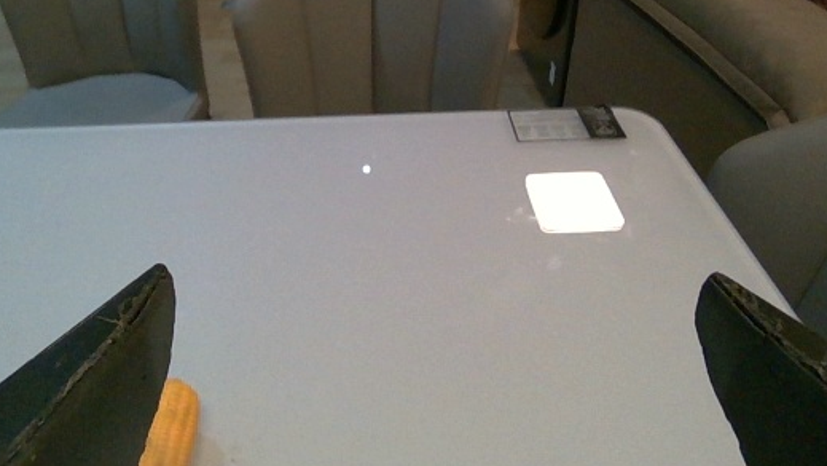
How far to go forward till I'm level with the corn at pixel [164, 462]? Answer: Approx. 16.8cm
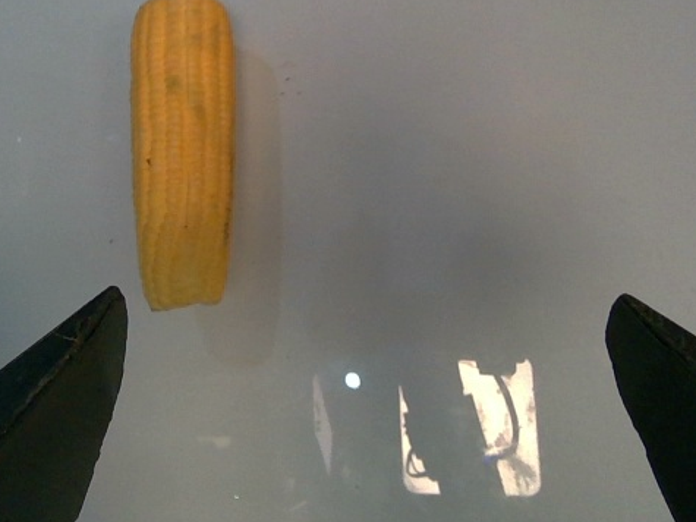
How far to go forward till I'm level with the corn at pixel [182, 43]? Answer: Approx. 19.8cm
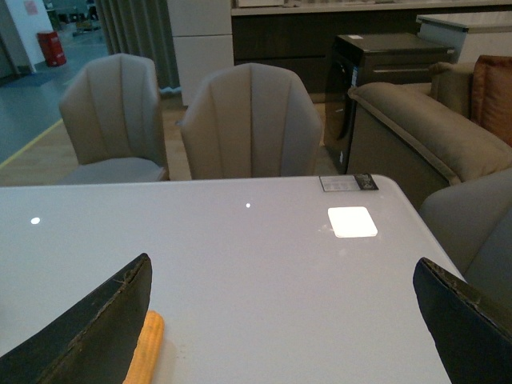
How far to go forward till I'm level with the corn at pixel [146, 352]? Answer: Approx. 16.8cm
